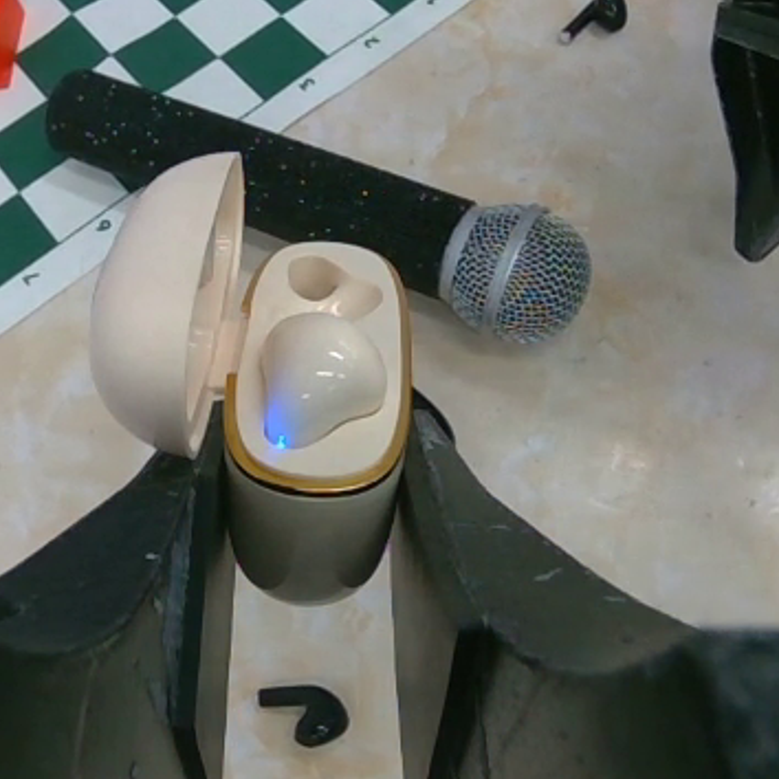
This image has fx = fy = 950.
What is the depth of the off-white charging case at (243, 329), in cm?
11.6
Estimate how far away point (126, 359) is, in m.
0.107
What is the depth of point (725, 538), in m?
0.319
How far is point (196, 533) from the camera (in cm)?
9.9
